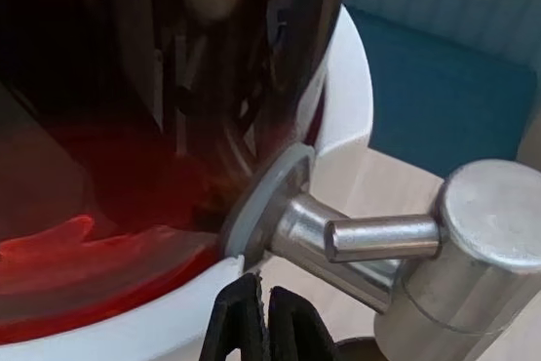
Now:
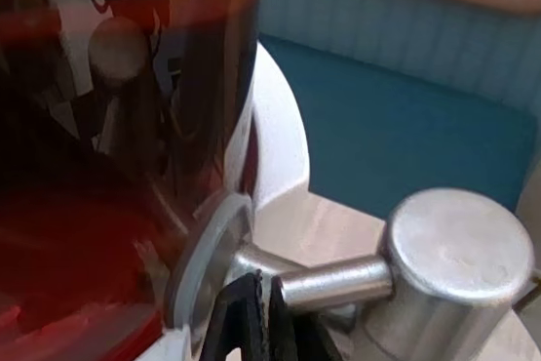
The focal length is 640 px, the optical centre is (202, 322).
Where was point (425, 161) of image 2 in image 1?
[428, 114]
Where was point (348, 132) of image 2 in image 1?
hidden
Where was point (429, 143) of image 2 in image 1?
[432, 96]
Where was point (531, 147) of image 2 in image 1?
[530, 103]
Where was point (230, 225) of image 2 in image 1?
moved
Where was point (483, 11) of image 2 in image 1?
out of view
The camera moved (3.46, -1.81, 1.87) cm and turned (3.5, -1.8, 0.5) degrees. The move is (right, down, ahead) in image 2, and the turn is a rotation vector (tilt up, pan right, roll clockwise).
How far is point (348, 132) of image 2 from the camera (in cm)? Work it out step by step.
Same point in image 1: hidden, so can't triangulate
Depth by eye ≈ 93.4 cm
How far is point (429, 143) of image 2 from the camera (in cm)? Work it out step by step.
Same point in image 1: (432, 96)
Lens distortion: small
With the camera's turn undone = (432, 96) rotated by (-3.5, 1.8, -0.5) degrees = (448, 135)
Parallax in x = 448 - 429 = 19 px
Pixels from centre = 448 - 202 = 246 px
Depth = (focal length × move right - pixels from centre × move ahead) / parallax = (640 × 3.46 - 246 × 1.87) / 19 = (2214.4 - 460.02) / 19 = 1754.38 / 19 = 92.3 cm
